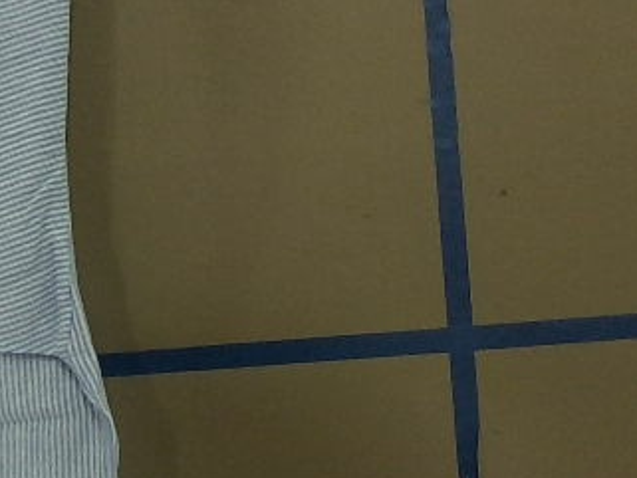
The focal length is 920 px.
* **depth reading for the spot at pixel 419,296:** 37 centimetres
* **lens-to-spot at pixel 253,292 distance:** 37 centimetres
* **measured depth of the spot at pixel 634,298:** 38 centimetres
